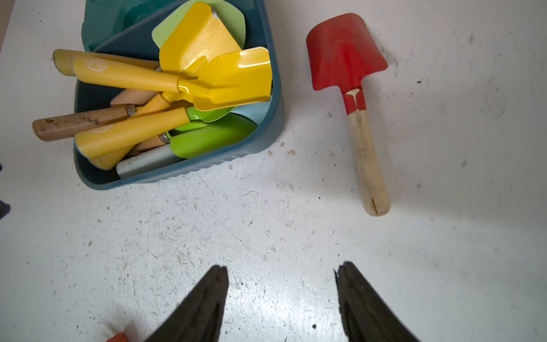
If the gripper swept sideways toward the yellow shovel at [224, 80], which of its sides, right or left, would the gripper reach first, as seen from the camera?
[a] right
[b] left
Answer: a
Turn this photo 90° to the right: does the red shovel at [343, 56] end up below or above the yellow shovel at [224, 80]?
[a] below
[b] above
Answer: a
